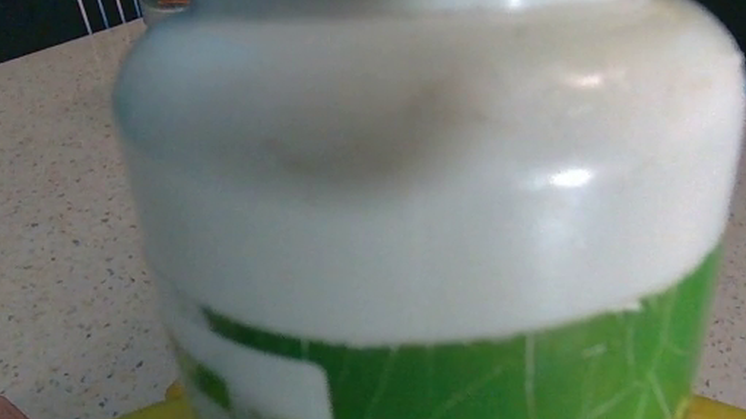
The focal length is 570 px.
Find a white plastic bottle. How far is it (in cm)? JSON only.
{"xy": [416, 184], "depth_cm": 4.2}
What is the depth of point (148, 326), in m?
0.26
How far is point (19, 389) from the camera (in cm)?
23.3
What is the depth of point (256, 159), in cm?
4.4
